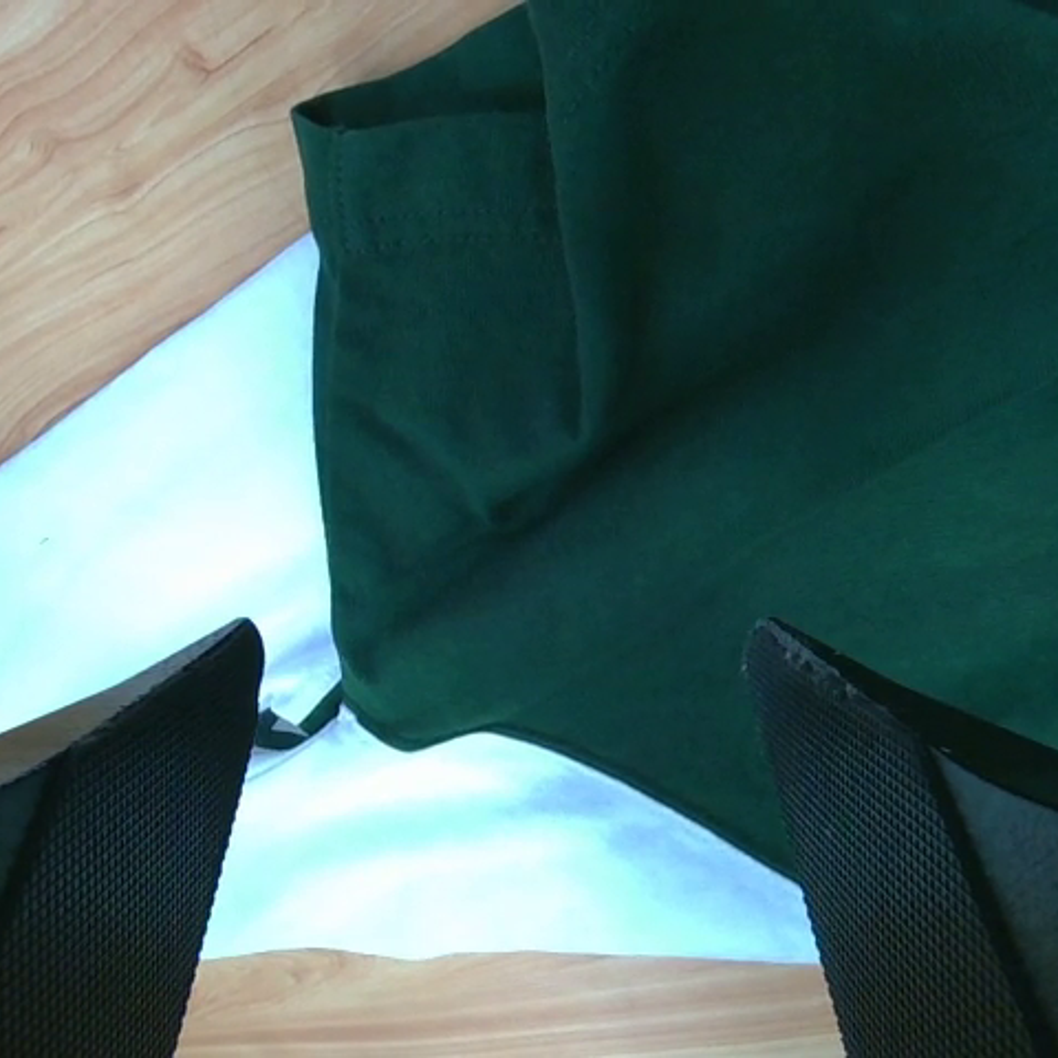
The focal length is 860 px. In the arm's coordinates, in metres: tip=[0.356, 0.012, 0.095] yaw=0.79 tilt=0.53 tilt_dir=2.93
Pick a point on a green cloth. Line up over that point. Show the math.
Green cloth: pixel (735, 314)
Where the gripper would land: (571, 535)
Gap right in the image: about 0.030 m
Gap up in the image: about 0.049 m
Image right, in the arm's axes = (cos(yaw), sin(yaw)) = (cos(0.79), sin(0.79)) = (0.704, 0.710)
Image up, in the arm's axes = (-sin(yaw), cos(yaw)) = (-0.710, 0.704)
Move = gap right * image right + gap up * image up = 0.030 * (0.704, 0.710) + 0.049 * (-0.710, 0.704) = (-0.014, 0.056) m
Target = tip + move = (0.356, 0.012) + (-0.014, 0.056) = (0.342, 0.068) m
Length of the move = sqrt((-0.014)^2 + 0.056^2) = 0.058 m
Lined up to begin with (within 0.02 m)? 0.058 >= 0.02, so no
